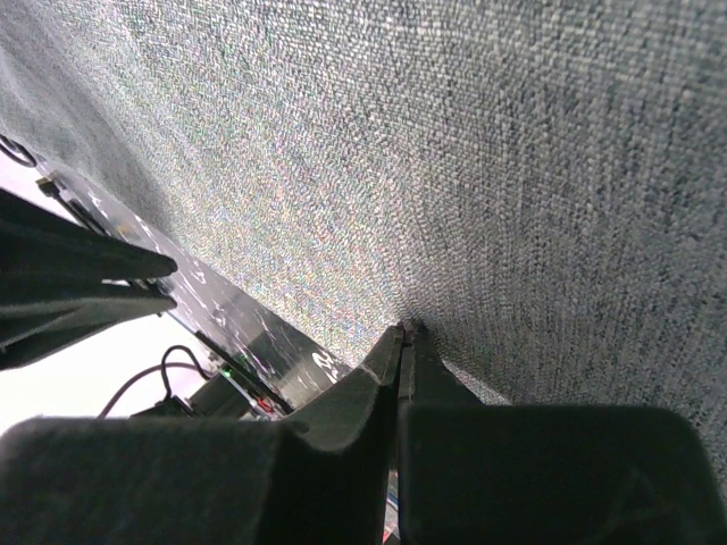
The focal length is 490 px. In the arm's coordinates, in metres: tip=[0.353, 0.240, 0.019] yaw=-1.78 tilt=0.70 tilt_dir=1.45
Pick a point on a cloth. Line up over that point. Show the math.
Cloth: at (590, 182)
Going straight down, the gripper lands at: (405, 333)
Offset right in the picture ≈ 0.037 m
Offset up in the picture ≈ 0.080 m
Picture right, in the arm's axes = (cos(yaw), sin(yaw)) = (cos(-1.78), sin(-1.78)) = (-0.208, -0.978)
Picture up, in the arm's axes = (-sin(yaw), cos(yaw)) = (0.978, -0.208)
Move = offset right × picture right + offset up × picture up = 0.037 × (-0.208, -0.978) + 0.080 × (0.978, -0.208) = (0.071, -0.053) m
Goal = tip + move = (0.353, 0.240) + (0.071, -0.053) = (0.424, 0.187) m
Length of the move = √(0.071² + (-0.053)²) = 0.089 m
Lined up before the move (within 0.02 m)? 0.089 ≥ 0.02, so no
